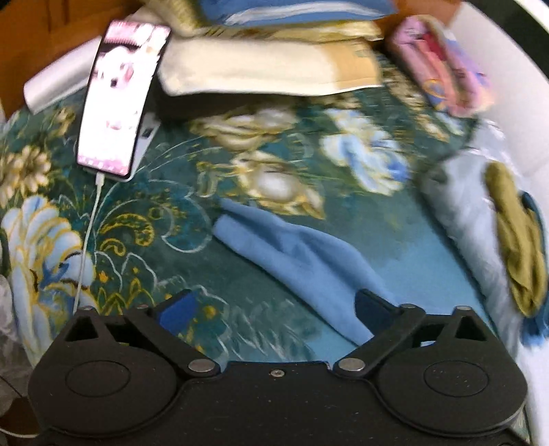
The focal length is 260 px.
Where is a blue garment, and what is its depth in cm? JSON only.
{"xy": [315, 263], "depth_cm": 27.5}
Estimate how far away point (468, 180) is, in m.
0.382
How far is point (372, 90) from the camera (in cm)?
54.3
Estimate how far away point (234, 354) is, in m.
0.220
